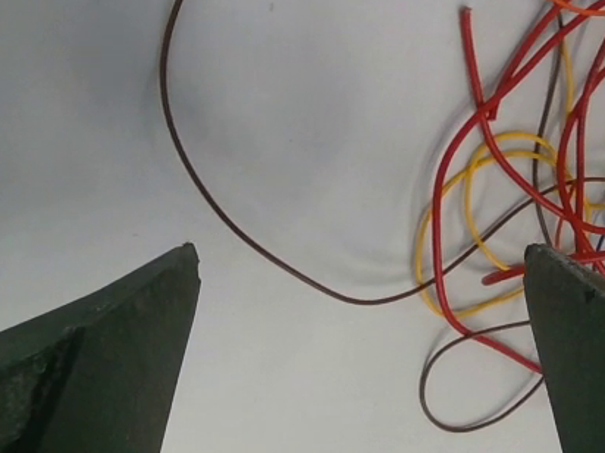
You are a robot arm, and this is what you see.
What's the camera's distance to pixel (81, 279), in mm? Somewhere near 181 millimetres.
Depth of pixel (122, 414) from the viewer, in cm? It's about 11.1 centimetres away.
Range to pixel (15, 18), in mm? 152 millimetres from the camera.
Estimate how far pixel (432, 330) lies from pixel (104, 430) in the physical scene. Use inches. I'd say 6.3 inches.
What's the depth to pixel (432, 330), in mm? I'd estimate 236 millimetres.
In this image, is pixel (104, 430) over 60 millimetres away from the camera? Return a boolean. true
